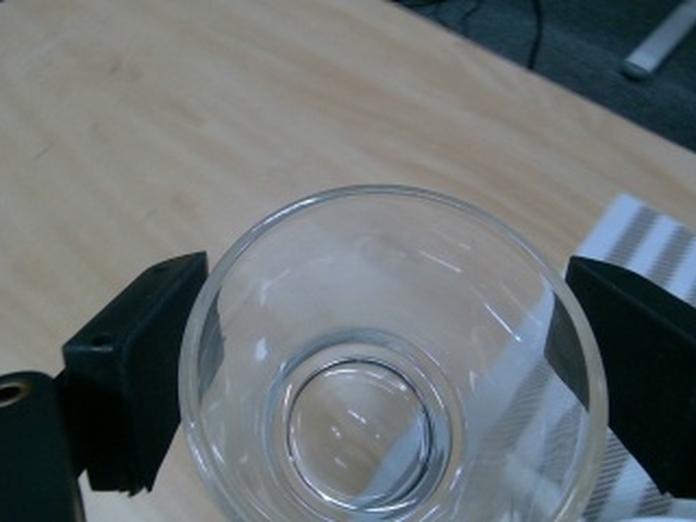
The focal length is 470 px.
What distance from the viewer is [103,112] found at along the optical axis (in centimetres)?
32.5

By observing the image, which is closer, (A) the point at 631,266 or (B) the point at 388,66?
(A) the point at 631,266

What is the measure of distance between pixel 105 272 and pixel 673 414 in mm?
266

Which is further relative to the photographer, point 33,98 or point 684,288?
point 33,98

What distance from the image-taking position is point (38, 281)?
0.848 ft

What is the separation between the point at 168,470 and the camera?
8.38 inches

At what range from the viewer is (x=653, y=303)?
3.05 inches

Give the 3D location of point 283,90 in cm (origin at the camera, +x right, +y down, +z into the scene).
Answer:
(-4.6, -12.4, 34.0)

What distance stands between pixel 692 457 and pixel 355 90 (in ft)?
1.03

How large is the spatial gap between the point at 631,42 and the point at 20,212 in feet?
4.95

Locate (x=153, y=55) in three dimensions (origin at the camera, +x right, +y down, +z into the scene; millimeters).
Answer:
(-149, -158, 356)

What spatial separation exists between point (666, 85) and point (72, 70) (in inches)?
53.74

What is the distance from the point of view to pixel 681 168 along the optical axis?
31.1cm

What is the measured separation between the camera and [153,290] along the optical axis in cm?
7.9

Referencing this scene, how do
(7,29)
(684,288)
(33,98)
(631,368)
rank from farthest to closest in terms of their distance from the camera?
(7,29) → (33,98) → (684,288) → (631,368)

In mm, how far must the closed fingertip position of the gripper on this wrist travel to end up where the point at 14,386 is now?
72

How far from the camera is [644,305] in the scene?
0.08m

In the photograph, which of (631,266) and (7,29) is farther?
(7,29)

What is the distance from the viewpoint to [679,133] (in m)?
1.13

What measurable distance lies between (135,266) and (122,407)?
0.714ft

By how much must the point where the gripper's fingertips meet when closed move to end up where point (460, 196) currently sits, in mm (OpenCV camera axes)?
(63, -46, 182)

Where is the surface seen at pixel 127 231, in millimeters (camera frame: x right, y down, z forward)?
(-131, -17, 276)

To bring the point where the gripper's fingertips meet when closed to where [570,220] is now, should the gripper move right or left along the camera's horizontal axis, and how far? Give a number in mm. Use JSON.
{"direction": "right", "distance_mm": 129}

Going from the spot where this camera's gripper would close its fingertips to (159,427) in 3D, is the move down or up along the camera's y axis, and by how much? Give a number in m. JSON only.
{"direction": "down", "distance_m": 0.021}

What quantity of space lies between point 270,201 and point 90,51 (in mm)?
209

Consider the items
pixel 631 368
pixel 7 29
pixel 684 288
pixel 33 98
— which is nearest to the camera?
pixel 631 368

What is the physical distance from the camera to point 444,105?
1.100 feet
